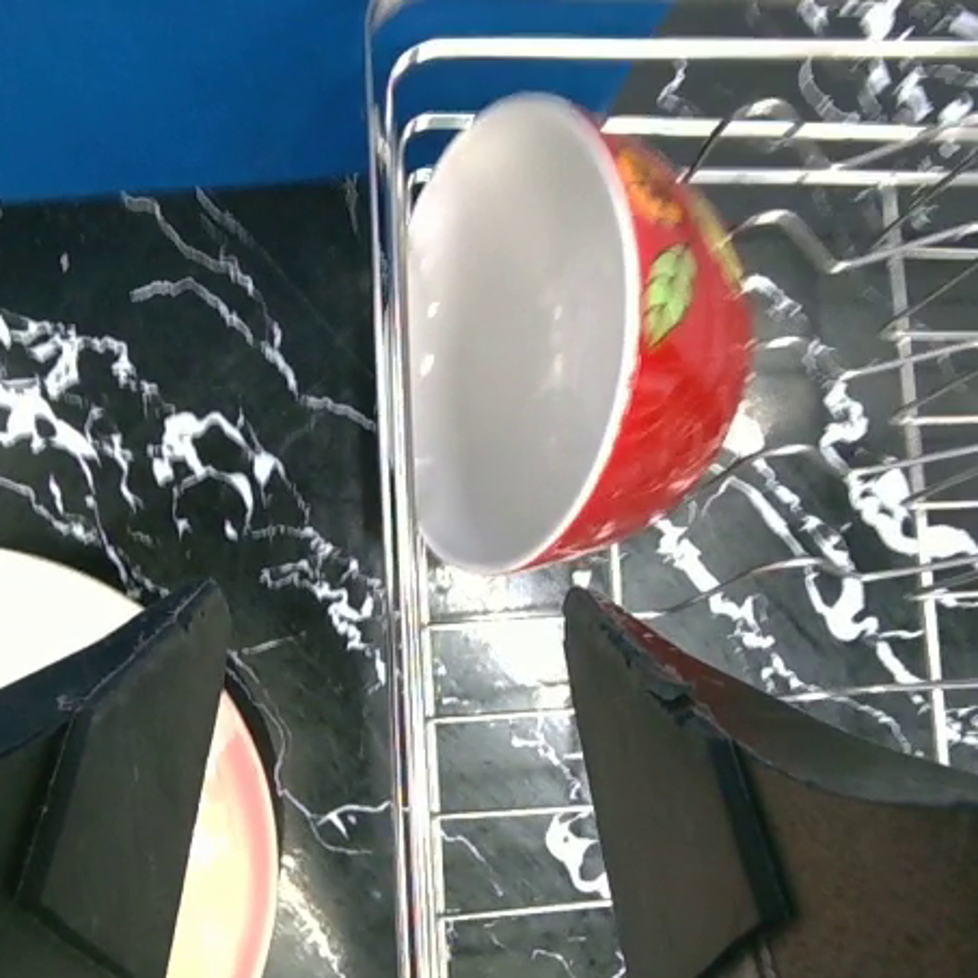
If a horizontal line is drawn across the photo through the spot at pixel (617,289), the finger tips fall below it.
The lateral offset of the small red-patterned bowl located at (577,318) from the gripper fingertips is 0.036m to the right.
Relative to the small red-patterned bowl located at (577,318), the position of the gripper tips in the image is lower.
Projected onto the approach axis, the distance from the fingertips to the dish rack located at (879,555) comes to 0.104m.
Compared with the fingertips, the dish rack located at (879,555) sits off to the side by 0.175m to the right.
